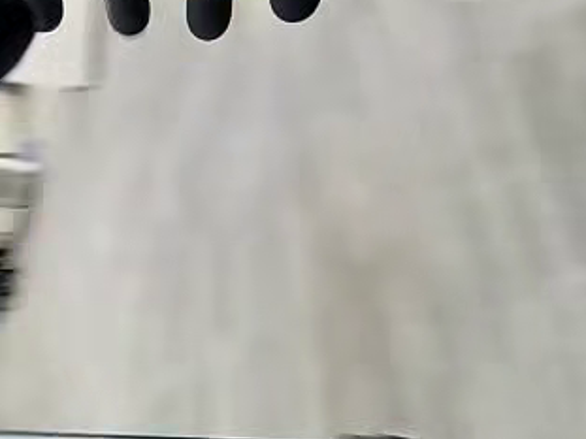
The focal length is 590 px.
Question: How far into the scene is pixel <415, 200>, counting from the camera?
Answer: About 105.0cm.

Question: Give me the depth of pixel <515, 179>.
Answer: Estimated at 90.7cm.

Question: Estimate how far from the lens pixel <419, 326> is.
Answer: I'd say 100.9cm.

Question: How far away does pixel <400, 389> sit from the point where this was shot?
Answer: Approximately 102.8cm.

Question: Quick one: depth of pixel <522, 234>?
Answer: It's 88.9cm away.

